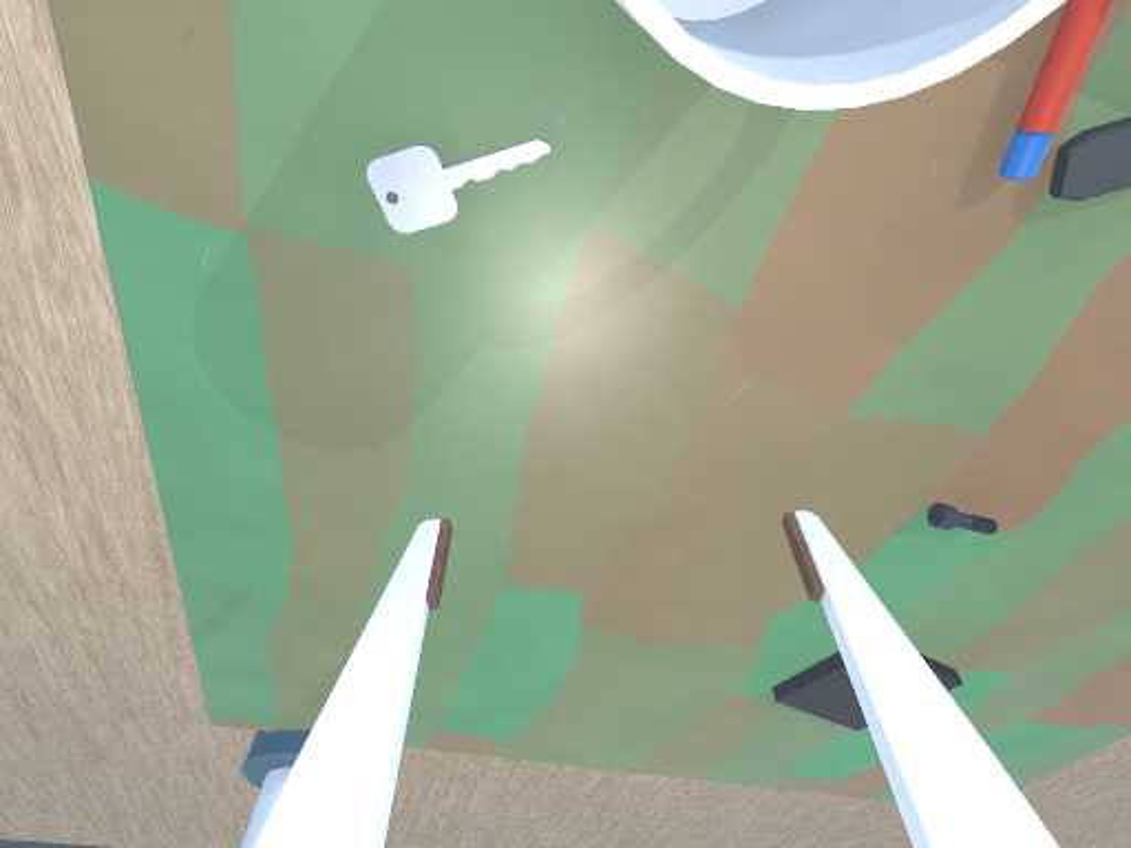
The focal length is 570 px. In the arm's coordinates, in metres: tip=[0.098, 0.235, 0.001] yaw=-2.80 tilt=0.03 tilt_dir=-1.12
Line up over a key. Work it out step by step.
Key: at (436, 179)
Going straight down, the gripper lands at: (596, 309)
Gap right in the picture ~ -0.051 m
Gap up in the picture ~ 0.048 m
Picture right, in the arm's axes = (cos(yaw), sin(yaw)) = (cos(-2.80), sin(-2.80)) = (-0.942, -0.335)
Picture up, in the arm's axes = (-sin(yaw), cos(yaw)) = (0.335, -0.942)
Move = gap right * picture right + gap up * picture up = -0.051 * (-0.942, -0.335) + 0.048 * (0.335, -0.942) = (0.064, -0.028) m
Goal = tip + move = (0.098, 0.235) + (0.064, -0.028) = (0.162, 0.207) m
Distance to move = sqrt(0.064**2 + (-0.028)**2) = 0.070 m
Lined up already (within 0.02 m)? 0.070 >= 0.02, so no
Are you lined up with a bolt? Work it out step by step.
Bolt: at (955, 517)
Going straight down, the gripper lands at: (596, 309)
Gap right in the picture ~ 0.170 m
Gap up in the picture ~ -0.107 m
Picture right, in the arm's axes = (cos(yaw), sin(yaw)) = (cos(-2.80), sin(-2.80)) = (-0.942, -0.335)
Picture up, in the arm's axes = (-sin(yaw), cos(yaw)) = (0.335, -0.942)
Move = gap right * picture right + gap up * picture up = 0.170 * (-0.942, -0.335) + (-0.107) * (0.335, -0.942) = (-0.196, 0.044) m
Goal = tip + move = (0.098, 0.235) + (-0.196, 0.044) = (-0.098, 0.279) m
Distance to move = sqrt((-0.196)**2 + 0.044**2) = 0.201 m
Lined up (within 0.02 m)? 0.201 >= 0.02, so no
